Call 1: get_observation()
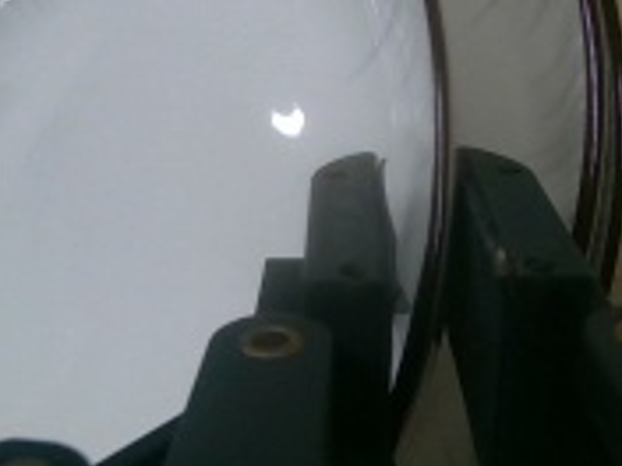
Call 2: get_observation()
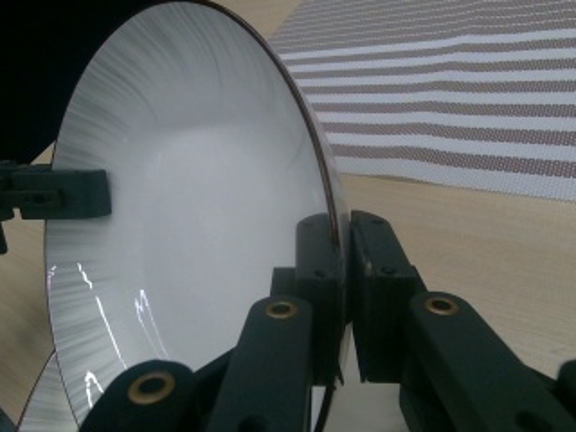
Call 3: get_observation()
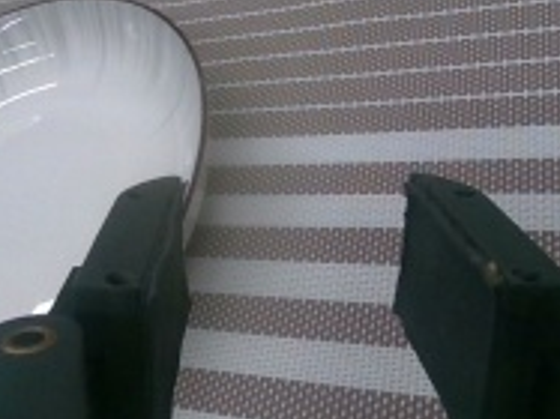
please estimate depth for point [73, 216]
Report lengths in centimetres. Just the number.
23.1
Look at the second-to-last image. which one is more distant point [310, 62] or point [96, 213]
point [310, 62]
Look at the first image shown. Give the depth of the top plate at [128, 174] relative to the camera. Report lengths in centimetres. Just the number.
18.6
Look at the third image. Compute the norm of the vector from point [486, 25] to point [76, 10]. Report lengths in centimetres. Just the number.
15.3
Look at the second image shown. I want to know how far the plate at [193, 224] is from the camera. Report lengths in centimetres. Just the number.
18.5
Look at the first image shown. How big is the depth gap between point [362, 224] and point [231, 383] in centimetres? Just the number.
2.1
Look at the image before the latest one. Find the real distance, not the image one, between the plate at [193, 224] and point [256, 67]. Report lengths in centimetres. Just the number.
8.1
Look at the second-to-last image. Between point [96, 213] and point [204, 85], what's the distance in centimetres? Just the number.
8.7
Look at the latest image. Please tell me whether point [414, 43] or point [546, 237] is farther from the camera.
point [414, 43]
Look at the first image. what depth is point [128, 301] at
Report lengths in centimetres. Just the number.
18.1
